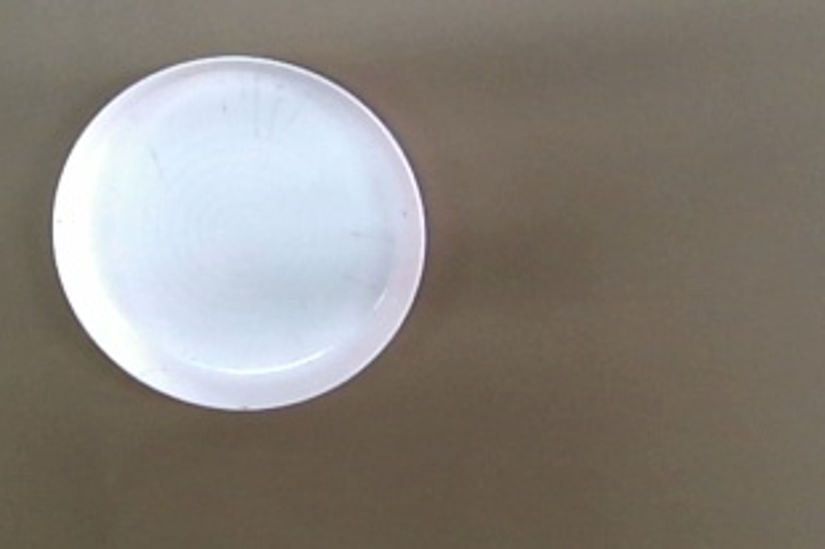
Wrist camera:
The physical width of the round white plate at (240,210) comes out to 0.185 m.
